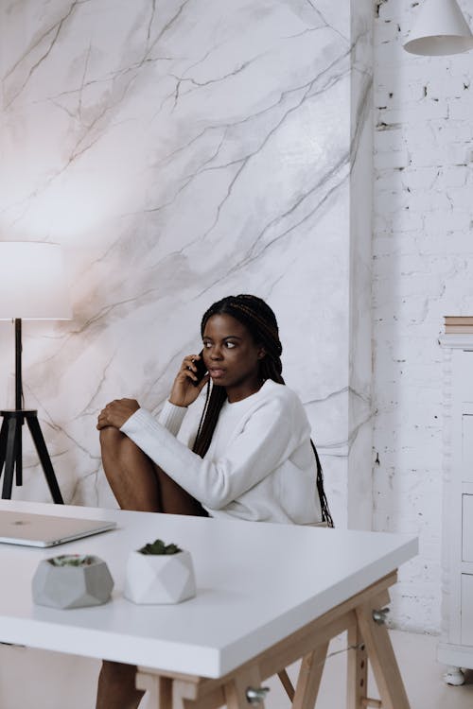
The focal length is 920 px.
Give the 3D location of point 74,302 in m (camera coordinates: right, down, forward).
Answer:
(-0.64, -0.21, 3.63)

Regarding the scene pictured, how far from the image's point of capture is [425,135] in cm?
326

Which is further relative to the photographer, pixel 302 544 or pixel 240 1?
pixel 240 1

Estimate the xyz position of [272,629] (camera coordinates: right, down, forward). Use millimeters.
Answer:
(44, 329, 1104)

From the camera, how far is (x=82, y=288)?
11.9 feet

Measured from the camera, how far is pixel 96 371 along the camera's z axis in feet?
11.8

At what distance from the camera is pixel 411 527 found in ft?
10.8

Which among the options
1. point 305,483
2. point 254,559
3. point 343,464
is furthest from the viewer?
point 343,464

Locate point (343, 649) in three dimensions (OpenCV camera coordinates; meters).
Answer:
(0.35, 0.97, 3.03)

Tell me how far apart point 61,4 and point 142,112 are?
1.99ft

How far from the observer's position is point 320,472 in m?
2.51

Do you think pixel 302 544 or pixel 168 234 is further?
pixel 168 234

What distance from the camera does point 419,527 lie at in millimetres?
3293

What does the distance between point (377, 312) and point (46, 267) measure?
1.19 m

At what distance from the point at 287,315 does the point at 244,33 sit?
3.36 ft

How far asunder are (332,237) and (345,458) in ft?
2.47

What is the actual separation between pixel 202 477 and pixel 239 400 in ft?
1.15

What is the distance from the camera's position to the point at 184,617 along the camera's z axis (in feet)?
3.66

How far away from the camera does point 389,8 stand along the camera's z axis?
330cm

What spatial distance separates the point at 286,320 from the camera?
3234mm

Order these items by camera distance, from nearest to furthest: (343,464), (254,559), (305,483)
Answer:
(254,559)
(305,483)
(343,464)

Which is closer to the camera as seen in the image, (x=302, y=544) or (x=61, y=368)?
(x=302, y=544)

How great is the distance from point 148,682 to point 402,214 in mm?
2477
